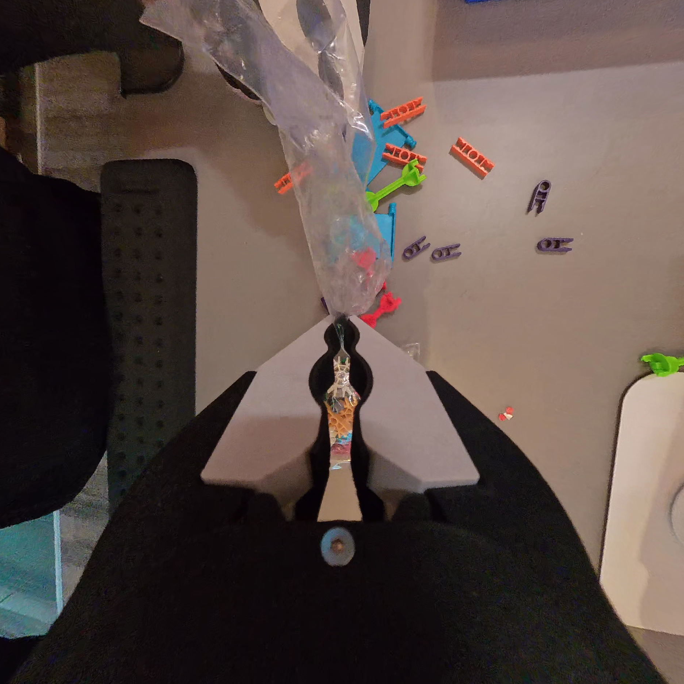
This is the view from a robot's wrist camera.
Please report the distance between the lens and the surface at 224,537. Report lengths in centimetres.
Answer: Relative to the camera, the surface at 224,537 sits at a depth of 5.0 centimetres.
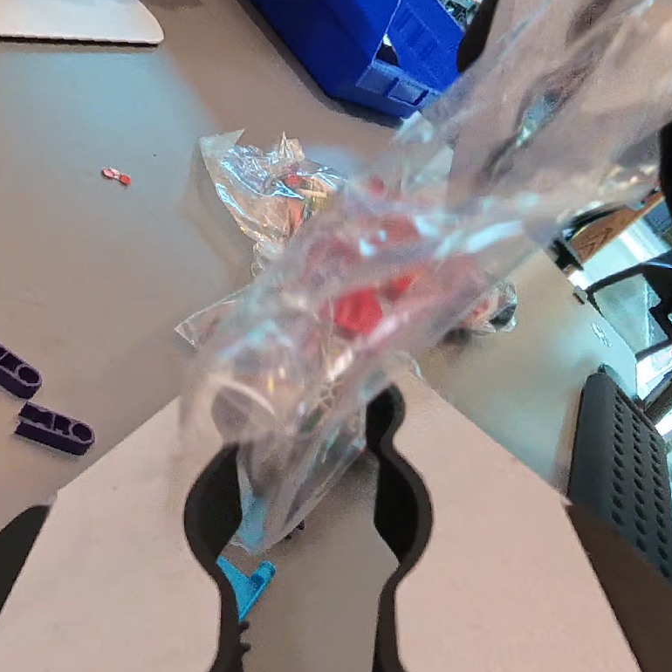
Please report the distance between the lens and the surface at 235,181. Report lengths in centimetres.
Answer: Relative to the camera, the surface at 235,181 sits at a depth of 42.4 centimetres.
